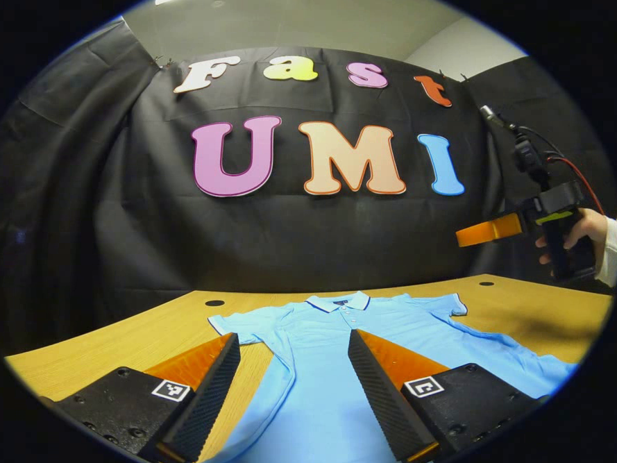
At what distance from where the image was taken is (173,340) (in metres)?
0.28

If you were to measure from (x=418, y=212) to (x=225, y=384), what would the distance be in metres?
0.75

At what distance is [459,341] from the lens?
236 mm

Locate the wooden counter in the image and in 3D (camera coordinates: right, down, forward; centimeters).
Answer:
[139, 338], at (-28.9, 20.8, 25.7)

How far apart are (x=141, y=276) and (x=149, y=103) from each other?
2.976 ft

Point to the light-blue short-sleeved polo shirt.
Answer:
(327, 376)

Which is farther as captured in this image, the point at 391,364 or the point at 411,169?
the point at 411,169

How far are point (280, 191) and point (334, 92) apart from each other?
0.54m

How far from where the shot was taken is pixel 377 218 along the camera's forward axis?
67.7cm

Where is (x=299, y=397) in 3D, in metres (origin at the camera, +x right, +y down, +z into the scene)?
(-0.005, 0.190, 0.165)

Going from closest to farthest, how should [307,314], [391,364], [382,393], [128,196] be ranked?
[382,393]
[391,364]
[307,314]
[128,196]

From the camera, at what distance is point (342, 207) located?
0.68m

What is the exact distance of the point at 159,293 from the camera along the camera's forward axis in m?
0.62

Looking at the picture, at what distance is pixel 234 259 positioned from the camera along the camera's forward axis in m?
0.66

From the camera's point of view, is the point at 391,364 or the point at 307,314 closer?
the point at 391,364

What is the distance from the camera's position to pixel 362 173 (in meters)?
0.68

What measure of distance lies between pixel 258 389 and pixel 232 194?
1.991 feet

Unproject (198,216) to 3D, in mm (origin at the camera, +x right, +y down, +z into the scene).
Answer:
(-352, -60, 649)

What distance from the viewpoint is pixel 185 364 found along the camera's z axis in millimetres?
79
